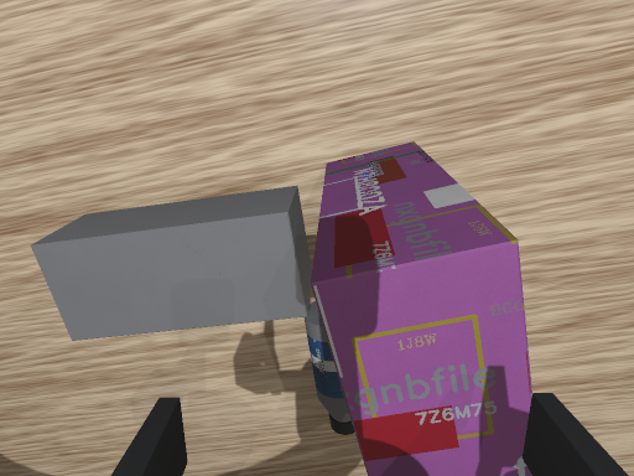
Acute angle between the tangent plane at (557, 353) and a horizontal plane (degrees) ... 0
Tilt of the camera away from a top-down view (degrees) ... 22
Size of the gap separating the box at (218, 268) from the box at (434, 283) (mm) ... 26
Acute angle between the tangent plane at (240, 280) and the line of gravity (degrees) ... 90
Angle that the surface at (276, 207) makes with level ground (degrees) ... 89
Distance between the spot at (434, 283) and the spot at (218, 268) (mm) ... 181
